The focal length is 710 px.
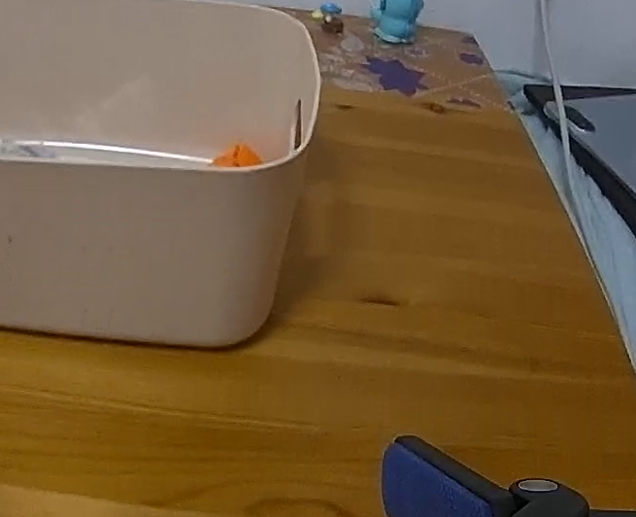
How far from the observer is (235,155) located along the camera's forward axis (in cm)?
47.5

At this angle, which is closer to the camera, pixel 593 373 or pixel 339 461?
pixel 339 461

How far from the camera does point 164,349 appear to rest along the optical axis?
367 millimetres

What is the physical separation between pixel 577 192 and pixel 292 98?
14.41 inches

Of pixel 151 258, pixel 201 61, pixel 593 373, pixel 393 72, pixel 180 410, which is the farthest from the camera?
pixel 393 72

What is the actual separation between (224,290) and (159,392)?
0.062m

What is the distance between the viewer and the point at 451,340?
15.97 inches

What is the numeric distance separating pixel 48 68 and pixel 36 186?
21.2 cm

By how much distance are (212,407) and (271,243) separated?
8.5 cm

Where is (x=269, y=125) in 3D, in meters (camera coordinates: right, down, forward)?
(-0.030, -0.086, 0.468)

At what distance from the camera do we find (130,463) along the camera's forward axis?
0.310 meters

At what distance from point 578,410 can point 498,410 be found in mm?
50

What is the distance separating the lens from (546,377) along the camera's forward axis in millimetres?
395

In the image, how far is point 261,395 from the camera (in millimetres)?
355

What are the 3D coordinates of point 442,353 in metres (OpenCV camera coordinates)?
(0.070, 0.051, 0.397)

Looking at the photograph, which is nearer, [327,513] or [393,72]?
[327,513]

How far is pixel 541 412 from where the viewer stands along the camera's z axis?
14.72 inches

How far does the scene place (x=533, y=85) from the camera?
0.820 meters

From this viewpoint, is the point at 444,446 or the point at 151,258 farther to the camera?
the point at 444,446

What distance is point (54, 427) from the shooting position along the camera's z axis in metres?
0.317

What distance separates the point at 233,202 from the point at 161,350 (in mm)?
107

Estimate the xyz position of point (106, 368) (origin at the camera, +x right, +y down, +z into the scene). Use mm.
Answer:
(-105, 55, 349)

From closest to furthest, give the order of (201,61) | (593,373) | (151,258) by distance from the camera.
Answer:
(151,258) < (593,373) < (201,61)
